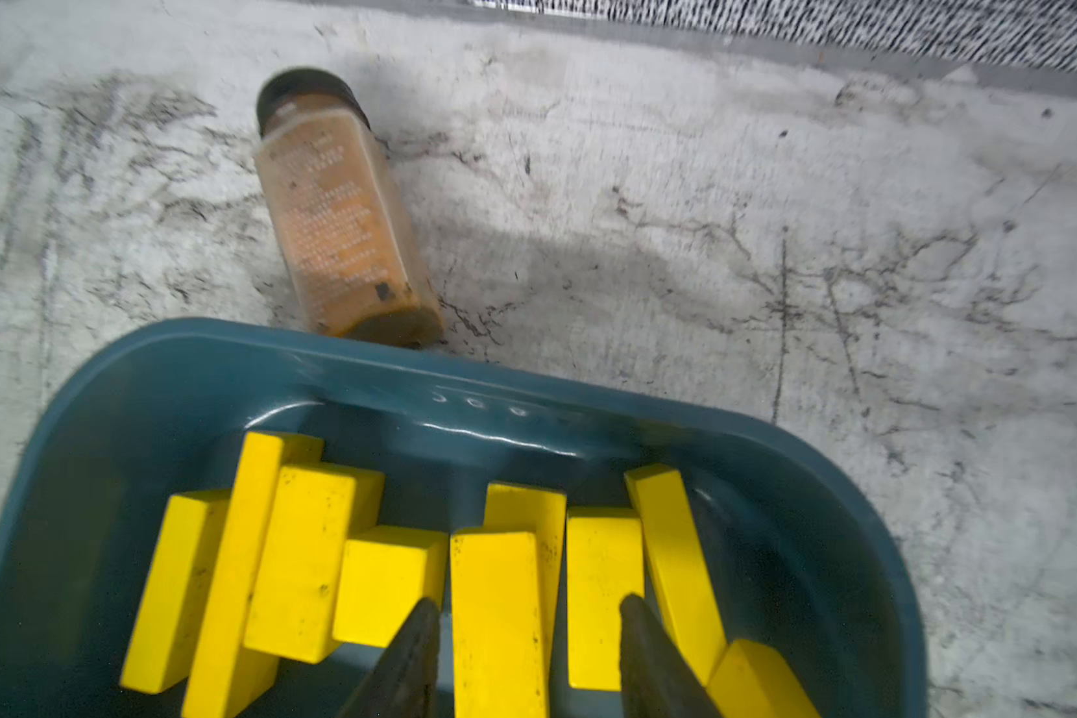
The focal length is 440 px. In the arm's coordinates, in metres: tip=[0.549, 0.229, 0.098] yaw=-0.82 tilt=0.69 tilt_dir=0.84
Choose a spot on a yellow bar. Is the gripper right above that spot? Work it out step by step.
Yellow bar: at (496, 641)
Where the gripper would land: (541, 584)
Offset right in the picture ≈ -0.014 m
Offset up in the picture ≈ -0.016 m
Picture right, in the arm's axes = (cos(yaw), sin(yaw)) = (cos(-0.82), sin(-0.82)) = (0.682, -0.731)
Picture up, in the arm's axes = (-sin(yaw), cos(yaw)) = (0.731, 0.682)
Move = offset right * picture right + offset up * picture up = -0.014 * (0.682, -0.731) + (-0.016) * (0.731, 0.682) = (-0.021, -0.001) m
Target = tip + move = (0.549, 0.229) + (-0.021, -0.001) = (0.528, 0.228) m
Distance to move = sqrt((-0.021)^2 + (-0.001)^2) = 0.021 m
Lined up (within 0.02 m)? 0.021 >= 0.02, so no
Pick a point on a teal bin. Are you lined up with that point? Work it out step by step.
Teal bin: at (146, 364)
Where the gripper would land: (541, 584)
Offset right in the picture ≈ -0.121 m
Offset up in the picture ≈ 0.059 m
Picture right, in the arm's axes = (cos(yaw), sin(yaw)) = (cos(-0.82), sin(-0.82)) = (0.682, -0.731)
Picture up, in the arm's axes = (-sin(yaw), cos(yaw)) = (0.731, 0.682)
Move = offset right * picture right + offset up * picture up = -0.121 * (0.682, -0.731) + 0.059 * (0.731, 0.682) = (-0.039, 0.129) m
Target = tip + move = (0.549, 0.229) + (-0.039, 0.129) = (0.510, 0.358) m
Distance to move = sqrt((-0.039)^2 + 0.129^2) = 0.135 m
Lined up (within 0.02 m)? 0.135 >= 0.02, so no
